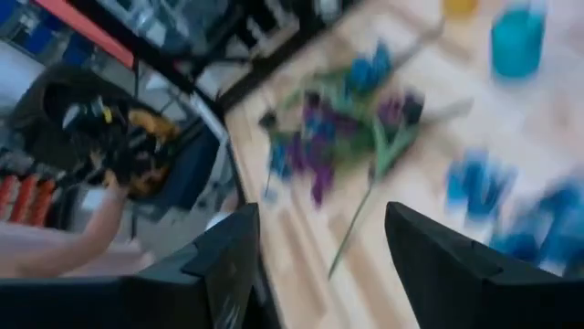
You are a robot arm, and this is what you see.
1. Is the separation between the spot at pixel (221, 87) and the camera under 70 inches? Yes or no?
Yes.
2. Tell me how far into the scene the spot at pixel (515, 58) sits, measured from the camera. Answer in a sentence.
From the look of it, the spot at pixel (515, 58) is 17 inches from the camera.
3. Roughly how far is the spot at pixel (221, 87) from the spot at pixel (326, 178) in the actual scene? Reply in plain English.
Straight-line distance, the spot at pixel (221, 87) to the spot at pixel (326, 178): 23 inches.
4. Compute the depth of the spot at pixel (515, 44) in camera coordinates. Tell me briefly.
The depth at the spot at pixel (515, 44) is 16 inches.
